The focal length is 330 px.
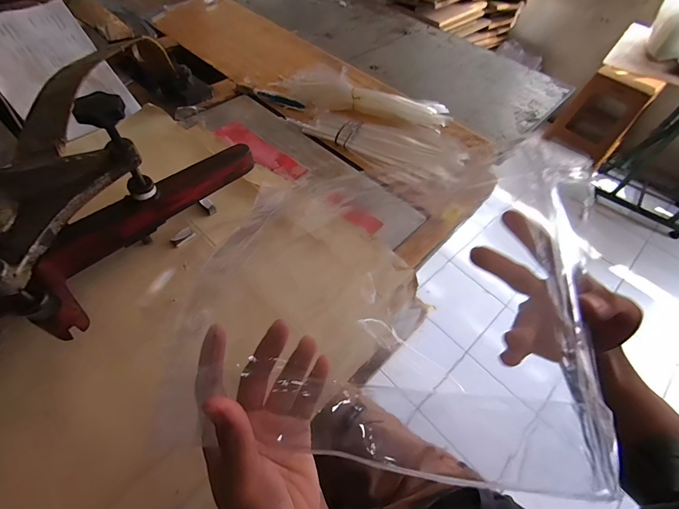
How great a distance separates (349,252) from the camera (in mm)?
400

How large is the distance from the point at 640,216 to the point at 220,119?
2598 mm

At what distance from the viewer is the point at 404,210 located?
0.453m

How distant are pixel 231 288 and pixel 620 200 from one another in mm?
2670

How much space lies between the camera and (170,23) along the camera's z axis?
746 millimetres

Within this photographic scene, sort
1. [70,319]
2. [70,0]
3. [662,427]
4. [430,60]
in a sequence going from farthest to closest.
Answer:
[430,60], [70,0], [662,427], [70,319]

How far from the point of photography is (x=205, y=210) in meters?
0.413

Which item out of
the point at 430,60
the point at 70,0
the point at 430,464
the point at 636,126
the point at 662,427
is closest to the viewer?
the point at 662,427

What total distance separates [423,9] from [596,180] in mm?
1684

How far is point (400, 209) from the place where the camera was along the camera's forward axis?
45.4 centimetres

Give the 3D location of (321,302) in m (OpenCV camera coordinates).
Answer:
(-0.021, 0.056, 0.382)

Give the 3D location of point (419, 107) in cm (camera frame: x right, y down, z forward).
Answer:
(14.2, -26.0, 57.6)

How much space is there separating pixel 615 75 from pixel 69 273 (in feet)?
9.324

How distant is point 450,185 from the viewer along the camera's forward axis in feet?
1.598

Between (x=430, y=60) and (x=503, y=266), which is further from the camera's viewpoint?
(x=430, y=60)

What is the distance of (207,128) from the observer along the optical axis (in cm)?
52.5

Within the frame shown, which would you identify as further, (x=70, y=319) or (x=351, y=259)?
(x=351, y=259)

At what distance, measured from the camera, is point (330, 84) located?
0.585 meters

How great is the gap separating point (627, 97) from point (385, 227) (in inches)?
99.64

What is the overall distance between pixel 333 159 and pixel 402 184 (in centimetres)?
11.3

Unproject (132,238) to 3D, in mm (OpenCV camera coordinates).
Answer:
(-223, -17, 351)

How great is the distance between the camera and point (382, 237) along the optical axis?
413 mm

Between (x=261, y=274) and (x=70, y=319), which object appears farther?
(x=261, y=274)
